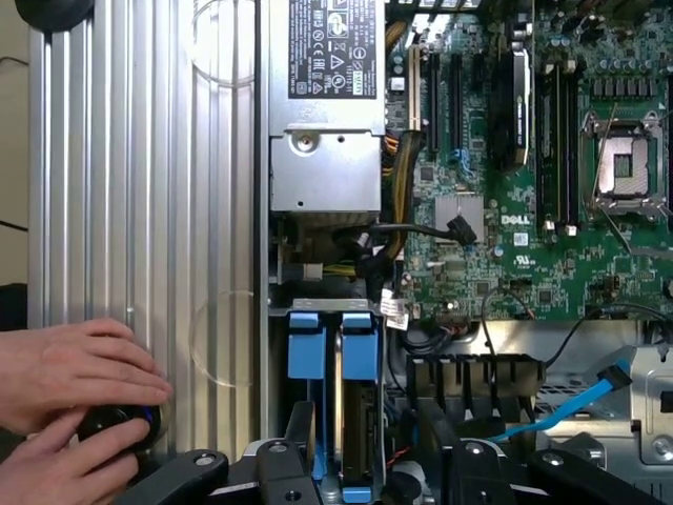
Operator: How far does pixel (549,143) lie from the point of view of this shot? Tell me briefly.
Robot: Pixel (549,143) sits about 0.365m away.
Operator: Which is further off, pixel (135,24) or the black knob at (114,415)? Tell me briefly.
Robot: Pixel (135,24).
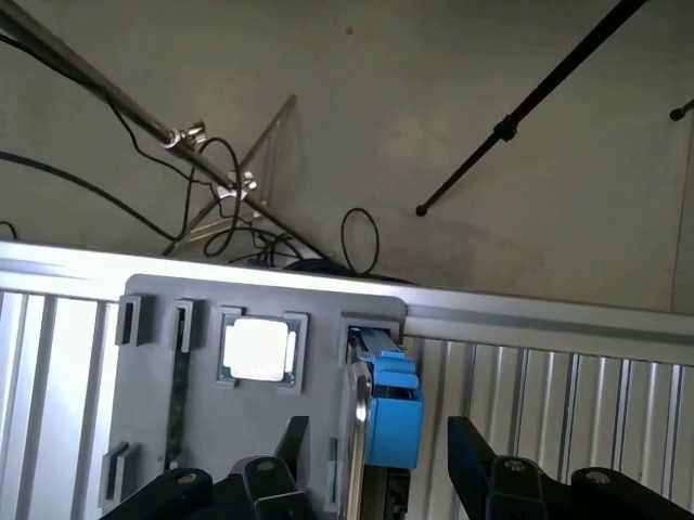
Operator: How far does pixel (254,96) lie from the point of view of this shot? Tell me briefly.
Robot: Pixel (254,96) sits about 1.174m away.
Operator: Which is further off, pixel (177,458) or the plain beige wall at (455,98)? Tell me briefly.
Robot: The plain beige wall at (455,98).
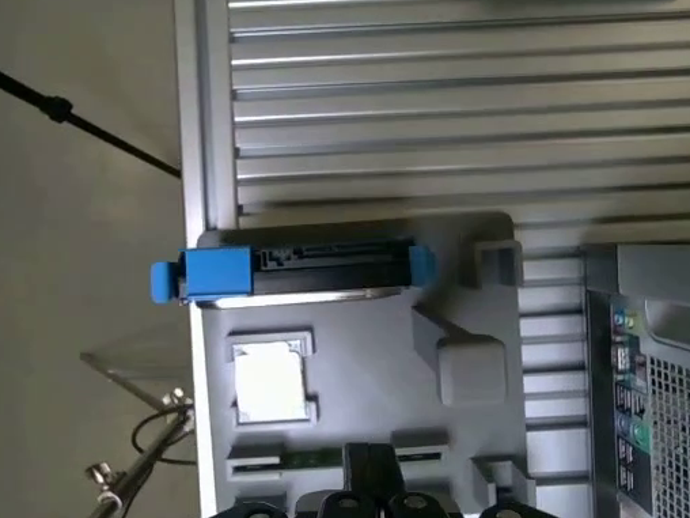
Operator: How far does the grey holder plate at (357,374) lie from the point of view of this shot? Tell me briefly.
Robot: The grey holder plate at (357,374) sits about 0.367m away.
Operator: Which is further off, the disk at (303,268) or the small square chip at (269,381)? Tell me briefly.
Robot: The small square chip.
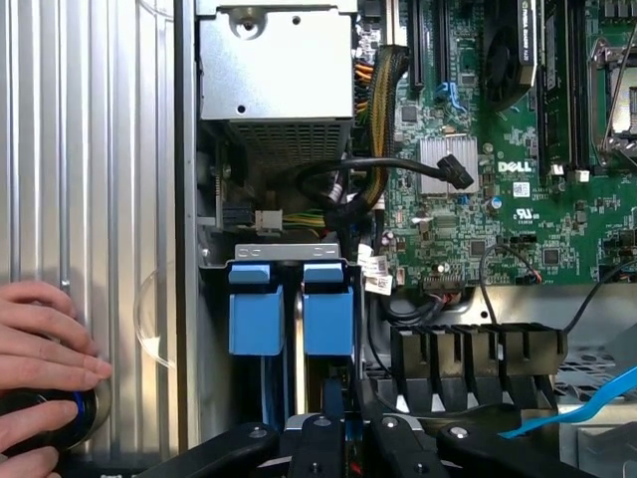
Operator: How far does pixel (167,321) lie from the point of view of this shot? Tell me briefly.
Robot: Pixel (167,321) sits about 0.327m away.
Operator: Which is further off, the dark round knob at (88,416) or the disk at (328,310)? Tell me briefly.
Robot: The dark round knob.
